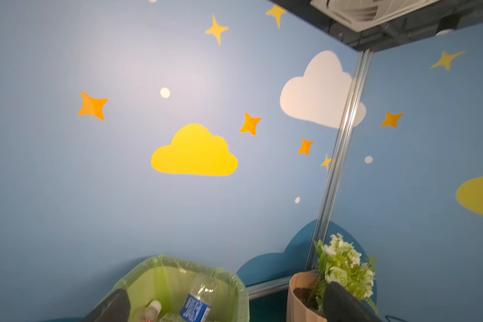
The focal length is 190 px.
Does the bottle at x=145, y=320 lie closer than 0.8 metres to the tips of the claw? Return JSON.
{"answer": true}
